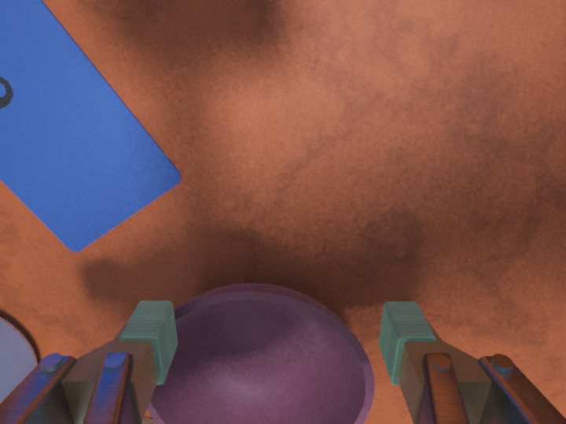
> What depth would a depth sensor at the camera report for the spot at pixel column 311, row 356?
15.2 centimeters
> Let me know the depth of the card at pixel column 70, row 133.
12.4 centimeters
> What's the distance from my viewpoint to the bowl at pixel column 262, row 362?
15.5 centimeters
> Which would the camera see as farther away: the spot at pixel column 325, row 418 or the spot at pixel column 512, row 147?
the spot at pixel column 325, row 418
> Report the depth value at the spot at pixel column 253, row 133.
12.2 centimeters
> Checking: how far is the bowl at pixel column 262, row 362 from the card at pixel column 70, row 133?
11.1 centimeters
